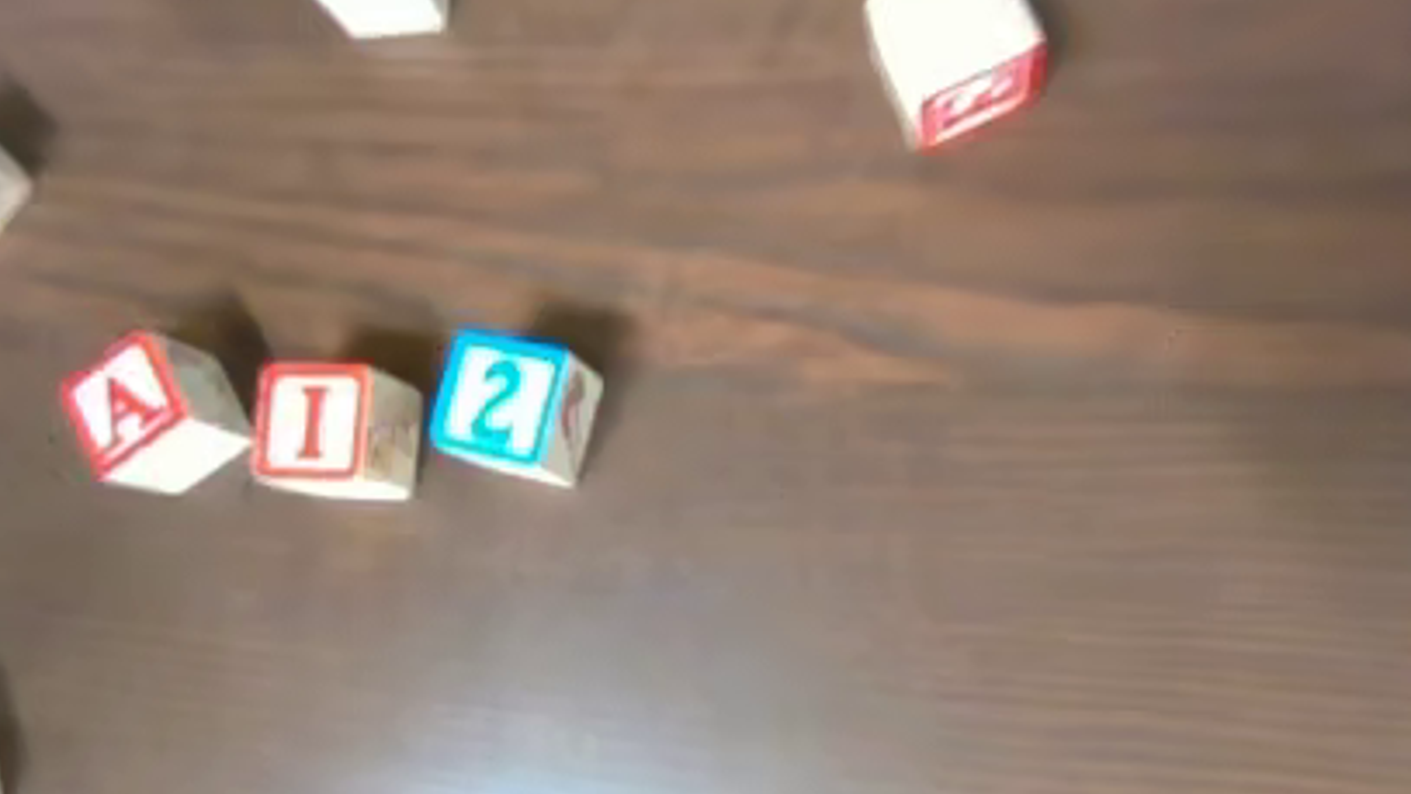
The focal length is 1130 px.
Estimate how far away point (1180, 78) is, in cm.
27.2
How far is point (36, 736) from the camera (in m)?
0.322
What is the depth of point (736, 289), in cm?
29.0
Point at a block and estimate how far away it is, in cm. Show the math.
Position in the image: (147, 410)
Edges: (117, 340), (190, 486)
Size in pixels = √((190 - 117)² + (486 - 340)²) = 163 px
Physical size ≈ 4.3 cm
Distance from the camera = focal length · physical size / size in pixels = 1130 · 4.3 / 163 = 29.8 cm
